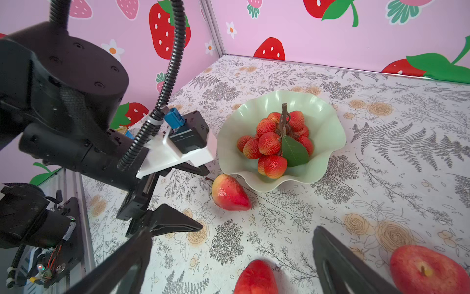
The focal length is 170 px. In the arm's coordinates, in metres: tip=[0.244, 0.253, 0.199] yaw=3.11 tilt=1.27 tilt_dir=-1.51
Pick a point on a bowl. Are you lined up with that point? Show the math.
Bowl: pixel (328, 132)
Going straight down, the gripper lands at: (265, 278)
Error right in the image ≈ 0.139 m
Error up in the image ≈ 0.183 m
Image right, in the arm's axes = (cos(yaw), sin(yaw)) = (cos(3.11), sin(3.11)) = (-1.000, 0.032)
Image up, in the arm's axes = (-sin(yaw), cos(yaw)) = (-0.032, -1.000)
Move = error right × image right + error up × image up = 0.139 × (-1.000, 0.032) + 0.183 × (-0.032, -1.000) = (-0.145, -0.179) m
Target = tip + move = (0.244, 0.253) + (-0.145, -0.179) = (0.099, 0.074) m
Distance to move = √((-0.145)² + (-0.179)²) = 0.230 m
Lined up (within 0.02 m)? 0.230 ≥ 0.02, so no
